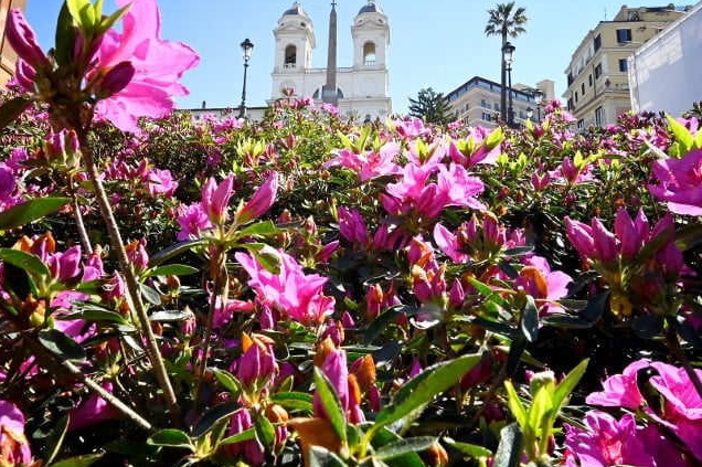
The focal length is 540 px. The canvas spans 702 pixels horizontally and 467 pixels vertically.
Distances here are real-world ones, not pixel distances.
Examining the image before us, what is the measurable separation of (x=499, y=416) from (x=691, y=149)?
0.63 meters

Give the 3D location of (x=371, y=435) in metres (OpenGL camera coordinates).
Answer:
(0.02, -0.22, -0.61)

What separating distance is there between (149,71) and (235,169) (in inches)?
87.8

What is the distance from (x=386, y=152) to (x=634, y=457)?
3.99 feet

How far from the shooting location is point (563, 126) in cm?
478

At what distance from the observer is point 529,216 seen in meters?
2.62

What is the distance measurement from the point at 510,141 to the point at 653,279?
3.57 meters

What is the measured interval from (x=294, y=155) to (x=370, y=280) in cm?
208

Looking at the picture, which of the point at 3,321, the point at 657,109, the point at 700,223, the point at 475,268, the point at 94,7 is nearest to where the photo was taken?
the point at 94,7

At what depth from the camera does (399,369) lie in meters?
1.34

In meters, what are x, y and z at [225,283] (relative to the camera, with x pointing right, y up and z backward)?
(-0.27, -0.10, -1.11)

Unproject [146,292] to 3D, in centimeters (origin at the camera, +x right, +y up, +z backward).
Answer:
(-39, -11, -99)

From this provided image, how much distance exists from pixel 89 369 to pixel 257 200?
46cm

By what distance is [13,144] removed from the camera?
3493mm

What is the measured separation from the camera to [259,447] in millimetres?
767

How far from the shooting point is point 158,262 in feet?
3.27

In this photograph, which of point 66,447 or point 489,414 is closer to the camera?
point 66,447

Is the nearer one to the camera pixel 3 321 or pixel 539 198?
pixel 3 321

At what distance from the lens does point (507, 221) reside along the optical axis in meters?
2.58

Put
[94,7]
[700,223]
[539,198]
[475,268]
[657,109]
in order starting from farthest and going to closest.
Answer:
[657,109] > [539,198] > [475,268] > [700,223] > [94,7]

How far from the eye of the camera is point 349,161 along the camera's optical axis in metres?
1.92

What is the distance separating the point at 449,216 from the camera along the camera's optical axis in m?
2.54

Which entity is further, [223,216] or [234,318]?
[234,318]
